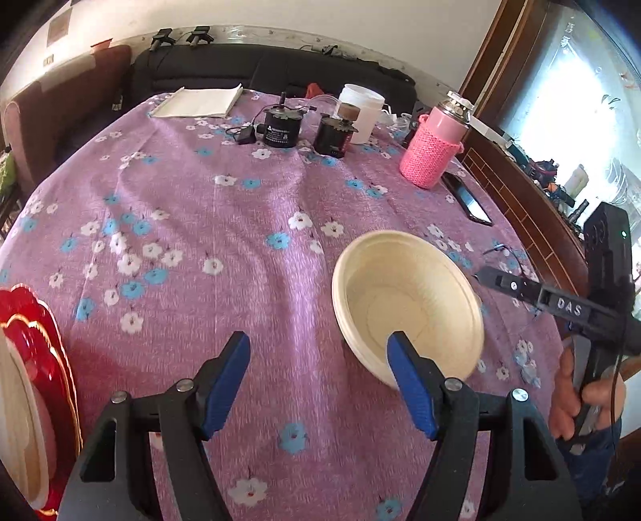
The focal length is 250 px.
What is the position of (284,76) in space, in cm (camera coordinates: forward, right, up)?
(103.4, -18.9, 105.6)

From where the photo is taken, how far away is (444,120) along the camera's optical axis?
30.3 cm

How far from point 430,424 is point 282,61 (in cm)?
152.7

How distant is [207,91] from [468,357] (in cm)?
70.7

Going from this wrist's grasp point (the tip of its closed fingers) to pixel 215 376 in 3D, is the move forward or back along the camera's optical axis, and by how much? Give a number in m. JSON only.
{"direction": "back", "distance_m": 0.052}

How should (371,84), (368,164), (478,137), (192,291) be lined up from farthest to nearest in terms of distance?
(371,84), (478,137), (368,164), (192,291)

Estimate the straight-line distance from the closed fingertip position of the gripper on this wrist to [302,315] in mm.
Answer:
58

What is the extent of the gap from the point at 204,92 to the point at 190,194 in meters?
0.420

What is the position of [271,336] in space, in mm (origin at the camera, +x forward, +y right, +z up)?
(180, -36, -51)

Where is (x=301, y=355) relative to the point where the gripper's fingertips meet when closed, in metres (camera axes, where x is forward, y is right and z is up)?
(0.043, -0.012, -0.028)

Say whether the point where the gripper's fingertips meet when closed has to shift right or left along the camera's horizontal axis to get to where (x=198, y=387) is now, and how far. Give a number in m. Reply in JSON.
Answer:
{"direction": "left", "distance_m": 0.042}

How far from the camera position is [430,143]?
1.105ft

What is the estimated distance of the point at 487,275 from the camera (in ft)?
0.603

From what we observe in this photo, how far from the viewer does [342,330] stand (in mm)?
151

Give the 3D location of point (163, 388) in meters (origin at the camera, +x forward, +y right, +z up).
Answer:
(0.131, -0.108, -0.083)

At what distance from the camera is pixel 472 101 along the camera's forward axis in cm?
111.2

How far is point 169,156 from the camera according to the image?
0.275 m

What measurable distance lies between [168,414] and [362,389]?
0.491 ft

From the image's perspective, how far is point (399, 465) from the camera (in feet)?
0.452

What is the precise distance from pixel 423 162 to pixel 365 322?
311 mm

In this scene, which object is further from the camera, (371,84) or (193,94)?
(371,84)

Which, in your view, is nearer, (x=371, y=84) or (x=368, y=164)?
(x=368, y=164)

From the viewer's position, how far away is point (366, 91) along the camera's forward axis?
0.381 m

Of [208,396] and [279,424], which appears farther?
[279,424]

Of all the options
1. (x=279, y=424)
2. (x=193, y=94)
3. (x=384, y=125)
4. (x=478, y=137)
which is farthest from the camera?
(x=478, y=137)

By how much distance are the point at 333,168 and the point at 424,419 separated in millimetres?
350

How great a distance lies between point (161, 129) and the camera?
12.50 inches
